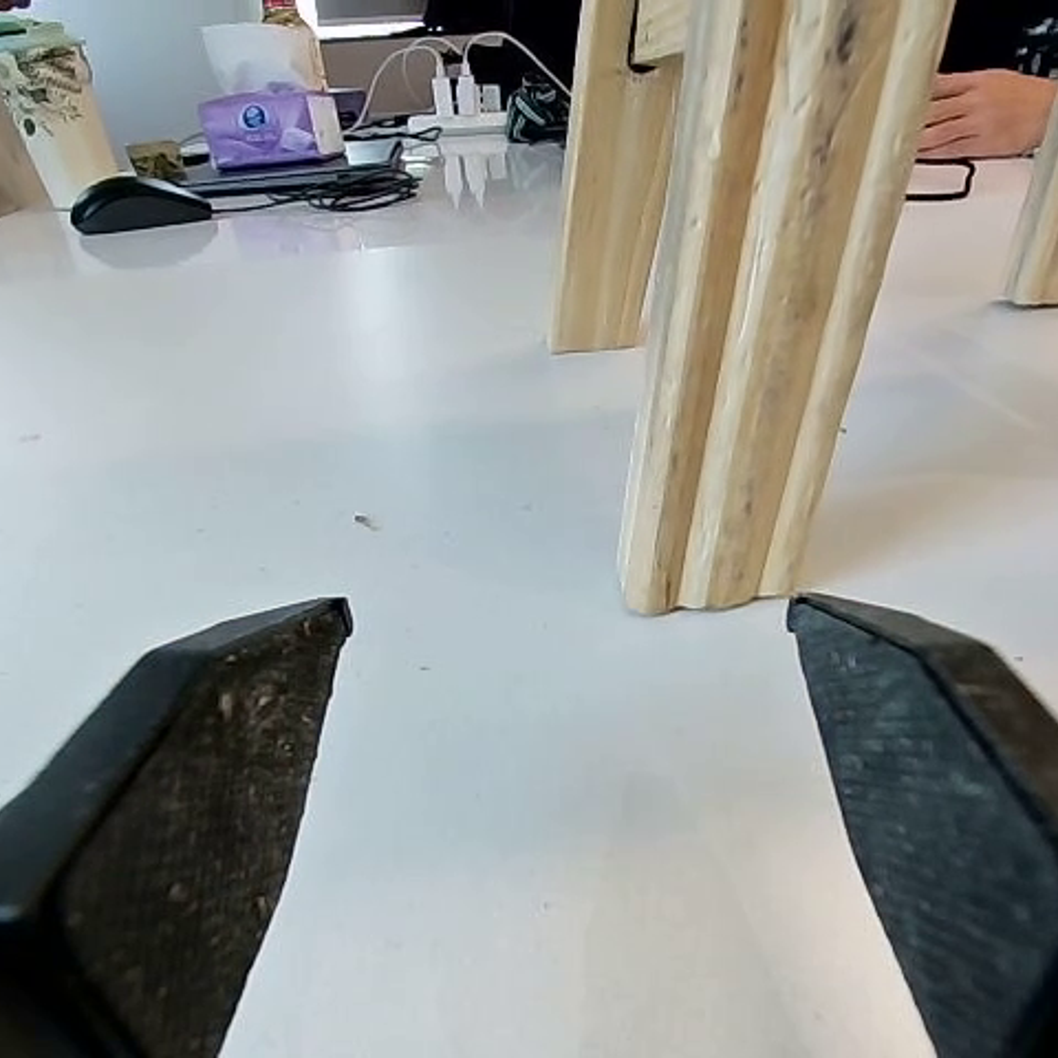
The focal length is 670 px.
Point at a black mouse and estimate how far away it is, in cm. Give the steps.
Pixel: (137, 201)
Edge pixels: (72, 209), (194, 194)
Span in the image = √((194 - 72)² + (209 - 194)²) = 123 px
Actual span ≈ 10.5 cm
Distance = focal length · actual span / span in the image = 670 · 10.5 / 123 = 57.2 cm
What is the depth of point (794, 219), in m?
0.114
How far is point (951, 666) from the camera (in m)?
0.065
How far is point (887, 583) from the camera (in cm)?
15.6
